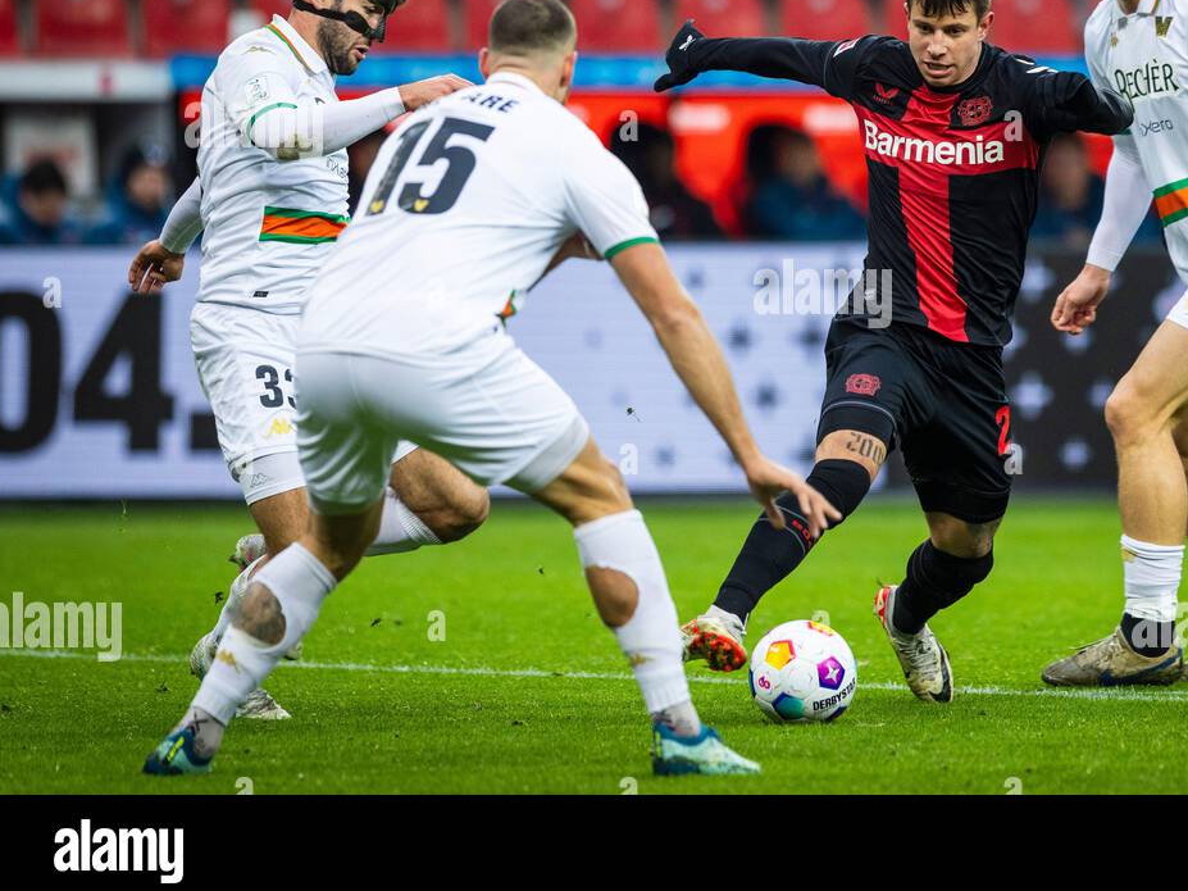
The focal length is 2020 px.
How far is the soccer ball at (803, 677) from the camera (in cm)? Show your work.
Edges: (748, 671), (857, 671)
Actual size ≈ 31.1 cm
Apparent size = 857 - 748 = 109 px
Depth = focal length · actual size / apparent size = 2020 · 31.1 / 109 = 576.3 cm
